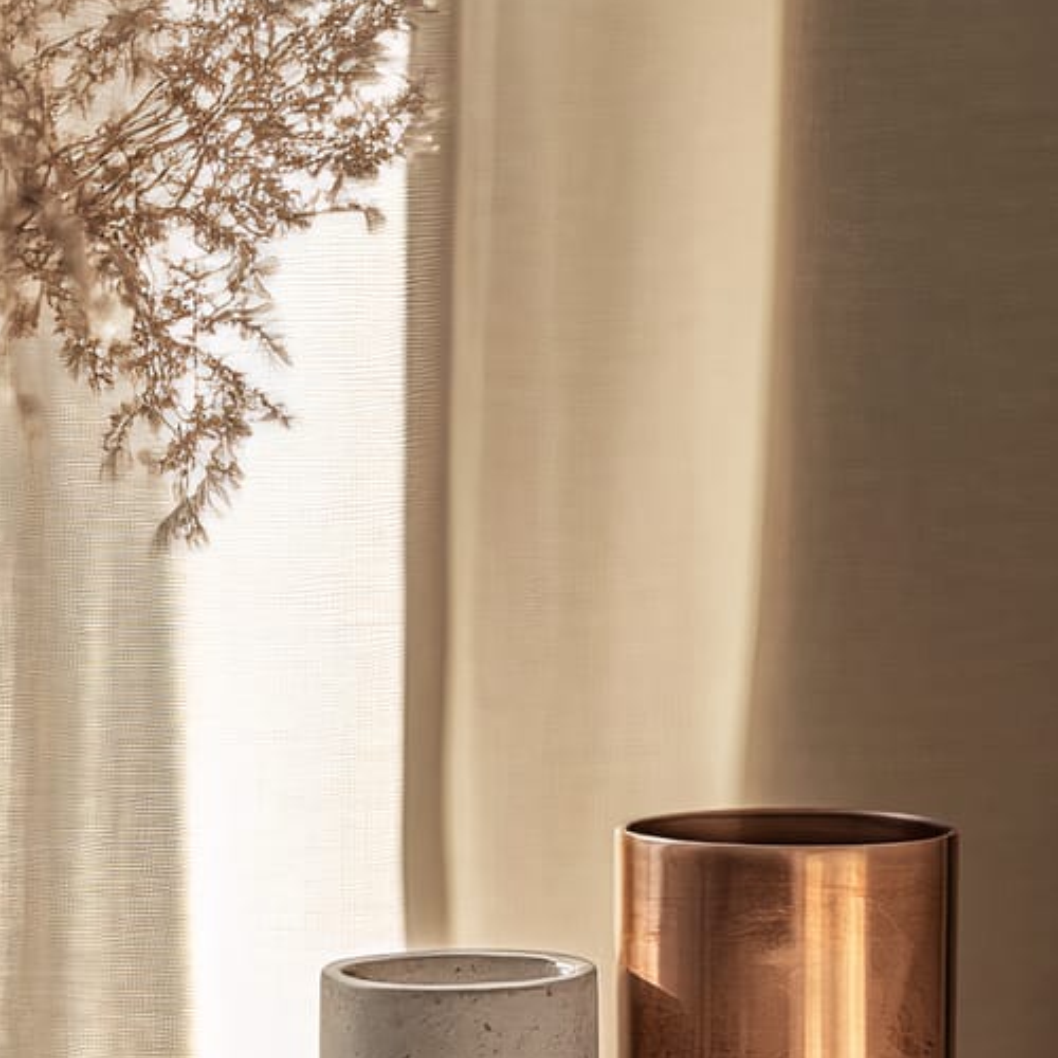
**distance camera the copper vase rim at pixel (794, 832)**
2.08 m.

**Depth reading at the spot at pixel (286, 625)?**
2.27 m.

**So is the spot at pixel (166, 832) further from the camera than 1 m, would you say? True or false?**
True.

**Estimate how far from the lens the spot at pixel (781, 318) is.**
2.23 m.

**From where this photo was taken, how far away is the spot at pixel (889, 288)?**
2.21 m.

